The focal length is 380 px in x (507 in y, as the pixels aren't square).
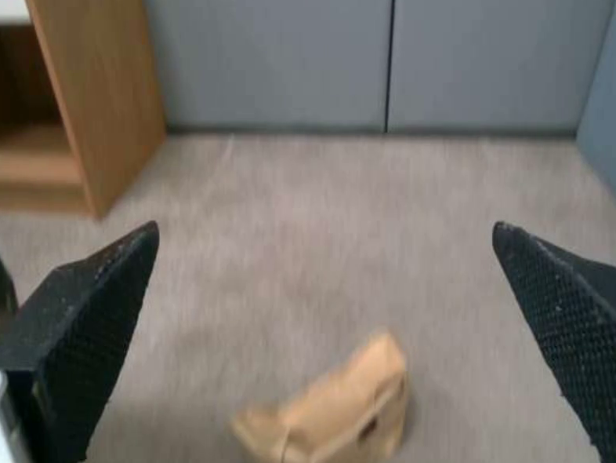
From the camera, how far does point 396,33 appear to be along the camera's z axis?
814 mm

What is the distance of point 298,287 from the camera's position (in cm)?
54.3

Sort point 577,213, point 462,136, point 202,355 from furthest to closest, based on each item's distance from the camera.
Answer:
point 462,136 > point 577,213 > point 202,355

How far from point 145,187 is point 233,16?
1.123 ft

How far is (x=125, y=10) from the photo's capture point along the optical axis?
751mm

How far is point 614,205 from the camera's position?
632 mm

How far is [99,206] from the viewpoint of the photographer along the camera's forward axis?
0.692 meters

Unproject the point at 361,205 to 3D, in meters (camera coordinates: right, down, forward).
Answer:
(0.092, -0.035, 0.672)

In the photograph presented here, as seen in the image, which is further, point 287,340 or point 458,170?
point 458,170

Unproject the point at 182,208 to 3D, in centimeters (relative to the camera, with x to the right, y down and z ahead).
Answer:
(-23.3, -3.2, 69.2)

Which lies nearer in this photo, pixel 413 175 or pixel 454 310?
pixel 454 310

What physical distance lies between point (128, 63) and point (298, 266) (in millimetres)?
509

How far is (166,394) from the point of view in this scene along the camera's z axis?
436 millimetres

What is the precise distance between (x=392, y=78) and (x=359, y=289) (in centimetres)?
47.2

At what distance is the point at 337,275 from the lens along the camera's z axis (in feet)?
1.827

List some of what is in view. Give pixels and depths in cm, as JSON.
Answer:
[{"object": "bag", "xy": [337, 420], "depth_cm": 35.5}]

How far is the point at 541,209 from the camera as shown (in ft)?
2.088

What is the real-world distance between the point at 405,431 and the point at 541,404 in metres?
0.148
